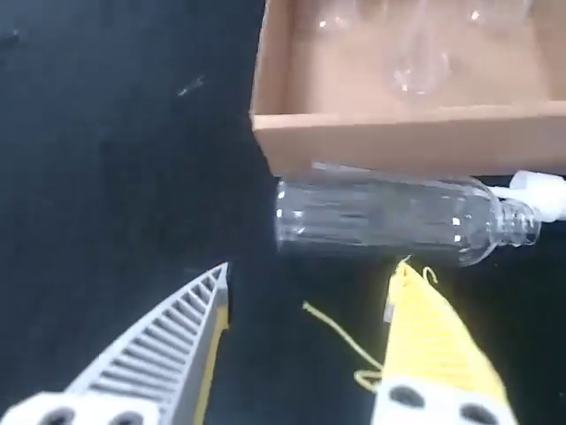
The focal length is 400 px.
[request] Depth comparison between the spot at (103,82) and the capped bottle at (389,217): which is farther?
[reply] the spot at (103,82)
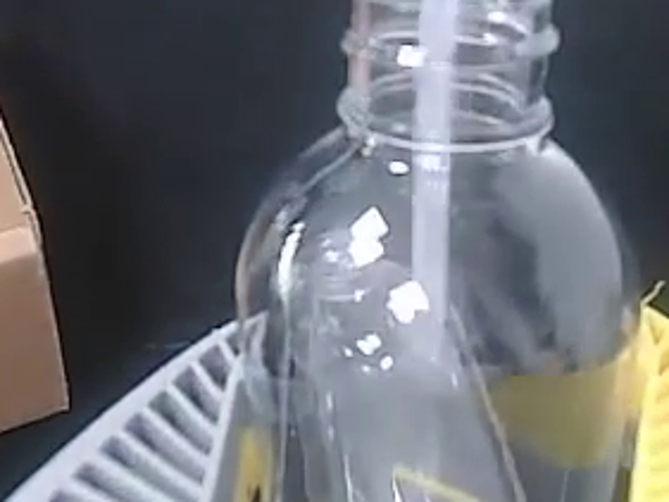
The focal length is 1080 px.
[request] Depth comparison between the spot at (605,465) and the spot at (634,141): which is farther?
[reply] the spot at (634,141)
